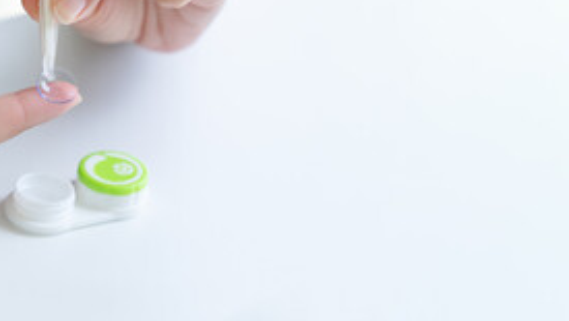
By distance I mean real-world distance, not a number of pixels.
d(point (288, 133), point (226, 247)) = 3 in
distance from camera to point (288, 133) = 28 in
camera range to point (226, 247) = 25 in
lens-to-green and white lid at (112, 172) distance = 25 in
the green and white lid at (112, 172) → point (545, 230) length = 7 in
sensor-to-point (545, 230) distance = 26 in
